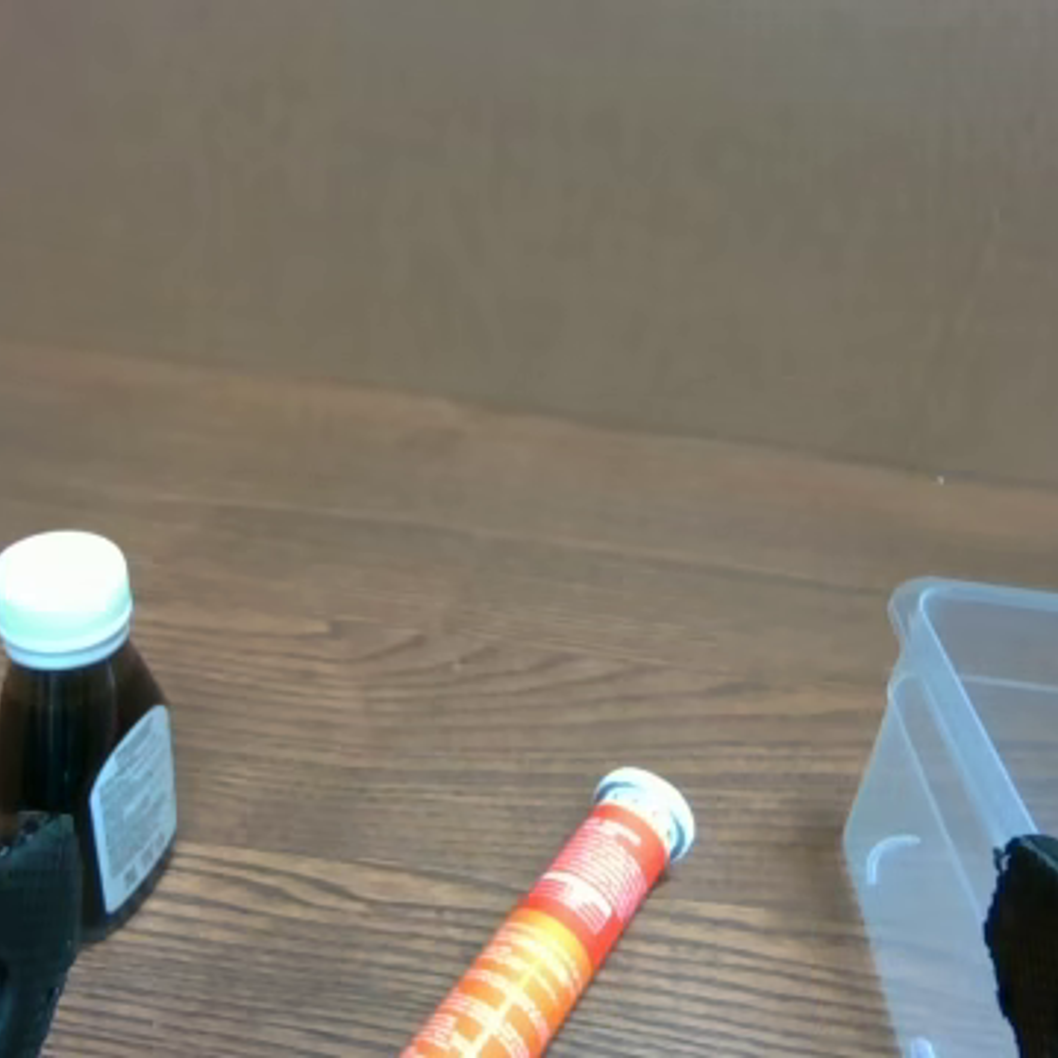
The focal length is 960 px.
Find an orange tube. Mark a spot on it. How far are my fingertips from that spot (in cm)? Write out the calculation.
Where the fingertips would meet: at (523, 870), depth ≈ 9.5 cm
Orange tube: at (506, 1009), depth ≈ 22.8 cm
Ahead = object depth − fingertip depth = 22.8 − 9.5 = 13.3 cm
Right of the fingertips ≈ -0.5 cm
Down from the fingertips ≈ 8.0 cm
Total distance = √(ahead² + right² + down²) = √(13.3² + (-0.5)² + 8.0²) = 15.5 cm
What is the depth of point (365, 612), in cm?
40.8
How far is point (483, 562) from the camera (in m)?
0.455
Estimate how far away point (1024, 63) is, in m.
0.504
